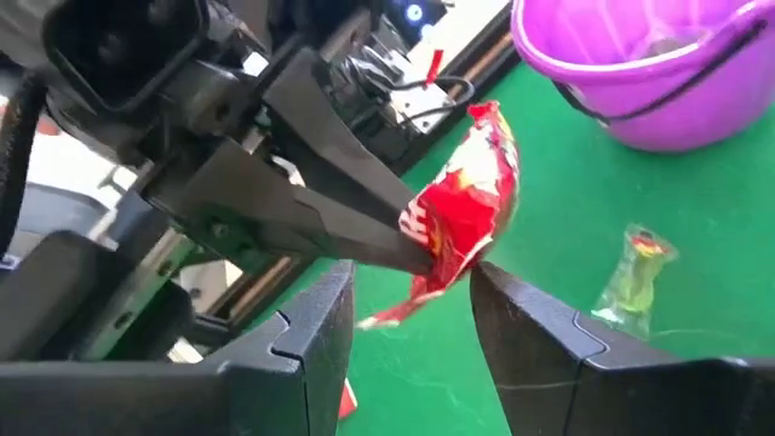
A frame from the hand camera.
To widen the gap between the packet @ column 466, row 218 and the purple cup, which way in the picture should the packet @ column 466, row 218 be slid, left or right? left
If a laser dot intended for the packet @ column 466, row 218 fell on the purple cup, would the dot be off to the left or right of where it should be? right
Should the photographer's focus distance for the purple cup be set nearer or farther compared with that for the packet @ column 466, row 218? farther
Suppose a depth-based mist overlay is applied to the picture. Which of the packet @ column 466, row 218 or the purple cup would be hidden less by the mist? the packet
